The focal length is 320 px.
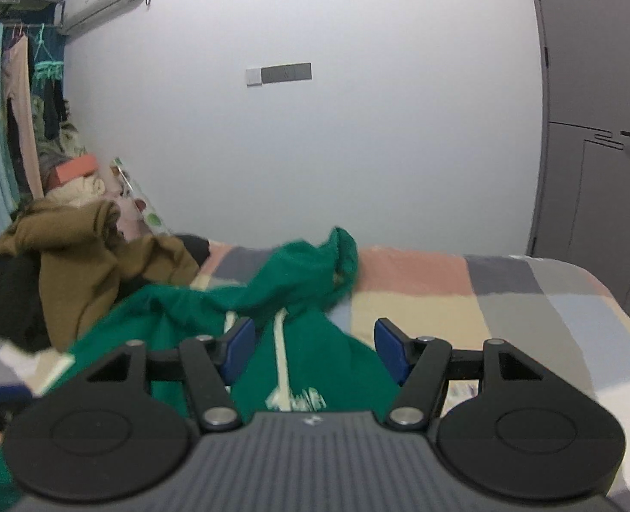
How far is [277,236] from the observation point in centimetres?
173.0

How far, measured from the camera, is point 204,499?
0.036 m

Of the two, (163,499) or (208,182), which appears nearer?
(163,499)

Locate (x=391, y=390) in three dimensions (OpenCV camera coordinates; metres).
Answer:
(0.082, 0.147, 0.319)

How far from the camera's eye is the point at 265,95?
4.641ft

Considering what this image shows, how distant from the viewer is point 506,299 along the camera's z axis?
0.481 metres

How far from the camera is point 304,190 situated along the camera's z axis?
1.588 m

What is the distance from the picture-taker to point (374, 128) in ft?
4.556

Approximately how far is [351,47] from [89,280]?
1.386 meters

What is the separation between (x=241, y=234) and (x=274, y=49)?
1012mm

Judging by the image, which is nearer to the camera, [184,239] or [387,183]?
[184,239]

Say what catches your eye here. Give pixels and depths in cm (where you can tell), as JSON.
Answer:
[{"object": "rail", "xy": [30, 25]}, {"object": "hoodie", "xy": [310, 360], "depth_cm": 37.4}]

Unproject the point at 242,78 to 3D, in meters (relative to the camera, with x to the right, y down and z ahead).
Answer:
(-0.364, -0.881, 1.391)

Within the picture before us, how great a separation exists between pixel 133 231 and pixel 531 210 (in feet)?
7.314

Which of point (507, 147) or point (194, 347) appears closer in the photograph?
point (194, 347)

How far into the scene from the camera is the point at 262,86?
4.578 feet

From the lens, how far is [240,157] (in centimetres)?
157.5

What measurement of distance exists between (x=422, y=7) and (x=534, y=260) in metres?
1.260
